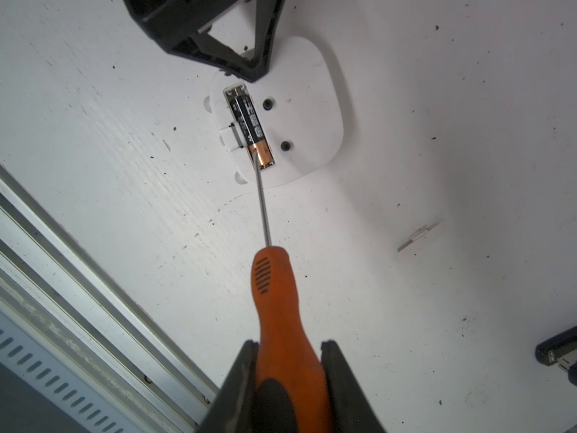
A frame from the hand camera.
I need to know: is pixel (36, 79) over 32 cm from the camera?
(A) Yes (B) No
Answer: (B) No
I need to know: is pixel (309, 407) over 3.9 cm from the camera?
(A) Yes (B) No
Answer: (A) Yes
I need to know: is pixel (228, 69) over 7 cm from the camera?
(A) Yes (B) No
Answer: (A) Yes
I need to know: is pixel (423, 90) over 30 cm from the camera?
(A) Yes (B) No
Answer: (B) No
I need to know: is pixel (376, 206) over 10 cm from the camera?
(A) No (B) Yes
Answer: (B) Yes
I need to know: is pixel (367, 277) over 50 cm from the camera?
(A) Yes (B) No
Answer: (B) No
